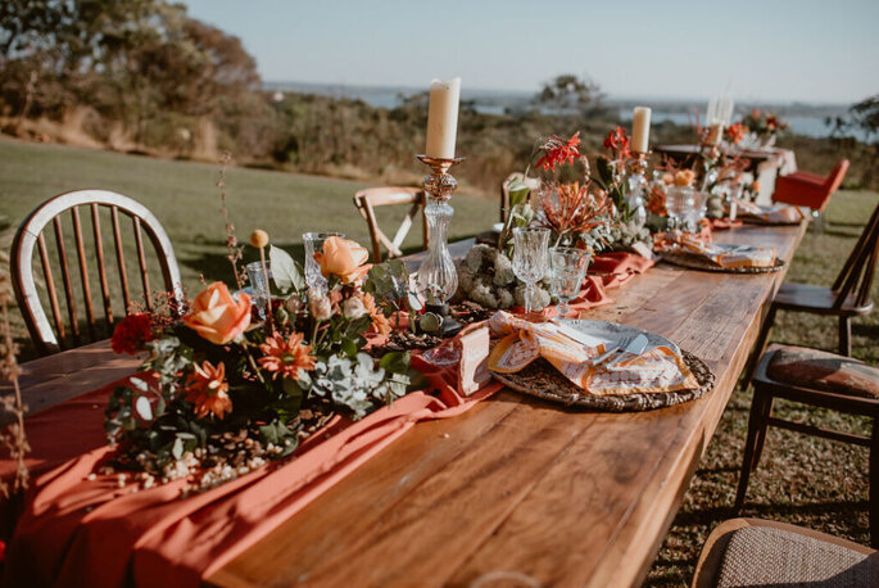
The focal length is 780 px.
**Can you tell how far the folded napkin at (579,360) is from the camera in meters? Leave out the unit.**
1.23

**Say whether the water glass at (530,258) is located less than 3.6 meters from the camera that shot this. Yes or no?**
Yes

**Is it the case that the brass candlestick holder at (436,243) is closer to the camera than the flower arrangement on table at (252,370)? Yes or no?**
No

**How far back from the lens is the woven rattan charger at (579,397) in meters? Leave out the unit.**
1.17

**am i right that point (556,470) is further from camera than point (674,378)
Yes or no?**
No

